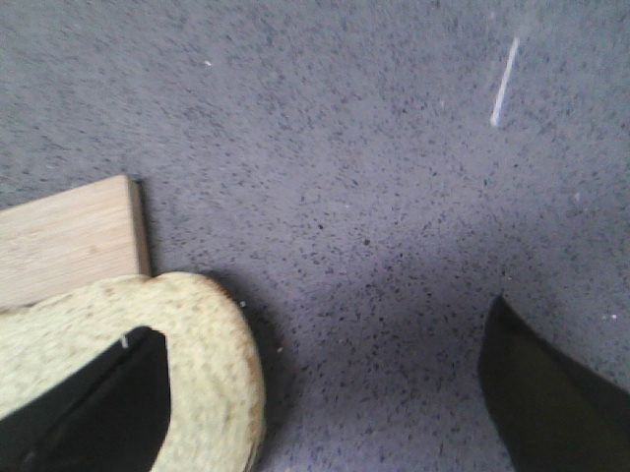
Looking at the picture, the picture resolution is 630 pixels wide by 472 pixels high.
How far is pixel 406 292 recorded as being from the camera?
0.254 meters

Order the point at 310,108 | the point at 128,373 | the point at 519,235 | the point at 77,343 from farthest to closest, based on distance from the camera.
the point at 310,108
the point at 519,235
the point at 77,343
the point at 128,373

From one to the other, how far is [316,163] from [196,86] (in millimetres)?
102

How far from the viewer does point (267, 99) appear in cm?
31.2

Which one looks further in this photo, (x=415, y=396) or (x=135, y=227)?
(x=135, y=227)

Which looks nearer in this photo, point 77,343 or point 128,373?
point 128,373

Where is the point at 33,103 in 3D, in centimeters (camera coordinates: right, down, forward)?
(-18.8, -8.2, 33.1)

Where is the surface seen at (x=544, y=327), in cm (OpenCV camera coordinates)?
(11.5, 5.1, 24.0)

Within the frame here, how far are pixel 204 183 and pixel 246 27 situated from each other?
12.2cm

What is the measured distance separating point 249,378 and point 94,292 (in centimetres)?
8.9

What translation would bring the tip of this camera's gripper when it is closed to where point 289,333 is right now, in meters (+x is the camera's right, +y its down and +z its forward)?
(-0.014, 0.025, 0.137)

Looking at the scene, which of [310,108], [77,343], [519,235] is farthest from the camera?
[310,108]

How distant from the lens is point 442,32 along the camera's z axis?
31.7cm

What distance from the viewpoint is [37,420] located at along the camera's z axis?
0.076 metres

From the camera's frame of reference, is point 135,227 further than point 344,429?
Yes

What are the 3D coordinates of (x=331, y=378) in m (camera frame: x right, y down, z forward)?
(0.010, 0.077, 0.243)

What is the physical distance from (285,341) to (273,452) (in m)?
0.052

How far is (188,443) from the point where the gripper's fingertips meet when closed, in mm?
122

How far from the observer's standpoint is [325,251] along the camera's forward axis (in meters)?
0.268

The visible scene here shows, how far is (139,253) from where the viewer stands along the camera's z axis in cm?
26.5

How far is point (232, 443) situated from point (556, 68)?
277 mm

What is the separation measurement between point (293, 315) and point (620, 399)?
189mm

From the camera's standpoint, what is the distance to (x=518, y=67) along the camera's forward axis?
301 millimetres

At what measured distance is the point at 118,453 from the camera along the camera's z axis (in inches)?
3.65

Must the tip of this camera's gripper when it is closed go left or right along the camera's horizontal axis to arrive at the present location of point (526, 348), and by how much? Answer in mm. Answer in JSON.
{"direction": "right", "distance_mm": 39}

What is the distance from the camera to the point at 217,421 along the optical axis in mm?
210

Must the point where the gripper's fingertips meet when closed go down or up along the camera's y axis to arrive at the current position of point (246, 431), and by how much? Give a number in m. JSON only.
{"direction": "down", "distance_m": 0.056}
